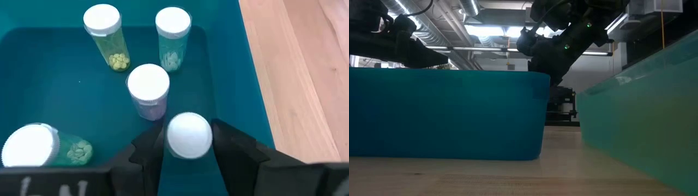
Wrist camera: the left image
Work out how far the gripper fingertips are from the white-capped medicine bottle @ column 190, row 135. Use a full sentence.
The gap between the jaw tips and the white-capped medicine bottle @ column 190, row 135 is about 0.4 inches.
